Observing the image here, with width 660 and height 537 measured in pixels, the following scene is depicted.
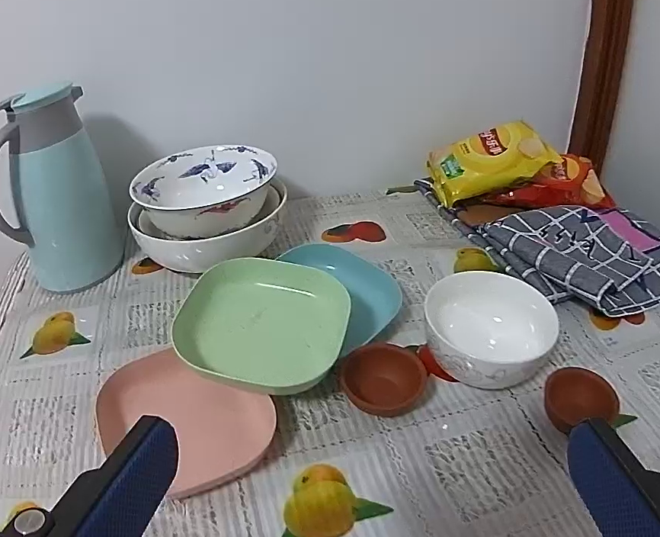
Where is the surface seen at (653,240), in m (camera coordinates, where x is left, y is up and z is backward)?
(-0.440, 0.043, -0.531)

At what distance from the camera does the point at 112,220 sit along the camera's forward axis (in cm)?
54.4

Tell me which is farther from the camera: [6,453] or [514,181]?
[514,181]

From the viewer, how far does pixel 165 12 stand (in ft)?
1.677

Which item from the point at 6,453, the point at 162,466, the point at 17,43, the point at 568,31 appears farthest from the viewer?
the point at 568,31

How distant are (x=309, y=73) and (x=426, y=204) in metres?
0.255

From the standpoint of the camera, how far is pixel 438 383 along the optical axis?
404 millimetres

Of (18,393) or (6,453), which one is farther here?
(18,393)

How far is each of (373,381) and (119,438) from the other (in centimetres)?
22.3

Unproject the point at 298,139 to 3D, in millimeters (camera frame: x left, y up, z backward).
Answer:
(48, 186, -660)

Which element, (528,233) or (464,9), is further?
(464,9)

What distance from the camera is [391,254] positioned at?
54.8 centimetres

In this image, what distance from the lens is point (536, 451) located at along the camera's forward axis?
33.7 cm

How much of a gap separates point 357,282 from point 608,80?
0.617m

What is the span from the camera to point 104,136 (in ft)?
1.866

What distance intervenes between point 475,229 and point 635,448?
0.350 meters

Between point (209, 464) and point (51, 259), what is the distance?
33.0cm

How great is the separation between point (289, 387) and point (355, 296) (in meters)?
0.170

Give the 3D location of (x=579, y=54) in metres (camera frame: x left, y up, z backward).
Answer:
(-0.443, 0.397, -0.701)

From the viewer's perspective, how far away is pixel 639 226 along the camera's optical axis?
55.1cm

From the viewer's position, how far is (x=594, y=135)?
754mm

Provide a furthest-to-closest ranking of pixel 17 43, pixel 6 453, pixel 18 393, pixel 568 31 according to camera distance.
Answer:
pixel 568 31, pixel 17 43, pixel 18 393, pixel 6 453

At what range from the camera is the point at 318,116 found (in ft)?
2.130
